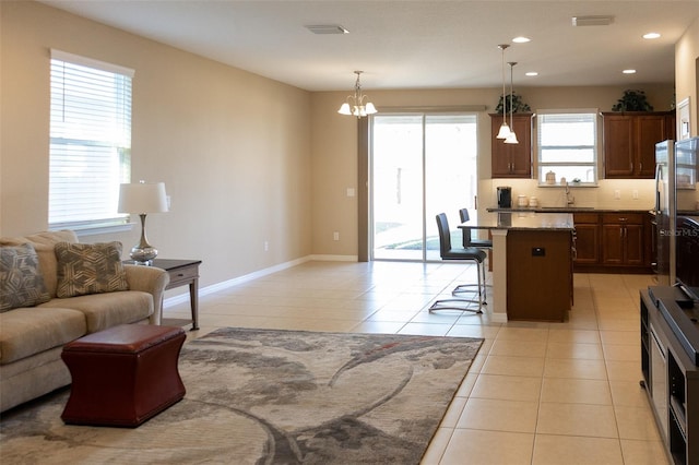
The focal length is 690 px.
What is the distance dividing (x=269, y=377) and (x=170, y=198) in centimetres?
320

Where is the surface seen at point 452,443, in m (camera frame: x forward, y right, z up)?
(3.25, 0.49, -1.00)

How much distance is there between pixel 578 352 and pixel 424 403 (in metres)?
1.70

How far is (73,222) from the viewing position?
565 centimetres

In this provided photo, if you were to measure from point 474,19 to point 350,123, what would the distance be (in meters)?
4.88

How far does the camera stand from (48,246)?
466 cm

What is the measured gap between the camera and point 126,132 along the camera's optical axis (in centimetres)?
629

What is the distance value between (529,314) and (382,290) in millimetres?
2145

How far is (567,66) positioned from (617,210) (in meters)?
2.25

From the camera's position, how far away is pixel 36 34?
5234 millimetres

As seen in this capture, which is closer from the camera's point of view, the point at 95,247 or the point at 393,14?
the point at 95,247

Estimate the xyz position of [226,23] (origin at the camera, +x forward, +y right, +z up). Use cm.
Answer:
(605, -108, 184)

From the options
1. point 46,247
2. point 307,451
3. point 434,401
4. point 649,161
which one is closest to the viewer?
point 307,451

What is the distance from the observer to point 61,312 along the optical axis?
3992 millimetres

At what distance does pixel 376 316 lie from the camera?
6.36 m

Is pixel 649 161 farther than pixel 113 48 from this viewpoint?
Yes

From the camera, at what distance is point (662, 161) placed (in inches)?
285

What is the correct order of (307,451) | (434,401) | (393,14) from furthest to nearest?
(393,14) > (434,401) > (307,451)

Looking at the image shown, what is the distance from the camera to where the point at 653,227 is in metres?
8.84

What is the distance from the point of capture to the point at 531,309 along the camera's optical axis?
239 inches

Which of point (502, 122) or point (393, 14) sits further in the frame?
point (502, 122)

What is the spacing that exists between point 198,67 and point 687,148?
536 centimetres

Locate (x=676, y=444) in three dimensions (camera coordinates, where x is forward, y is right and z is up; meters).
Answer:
(2.85, 1.35, -0.88)
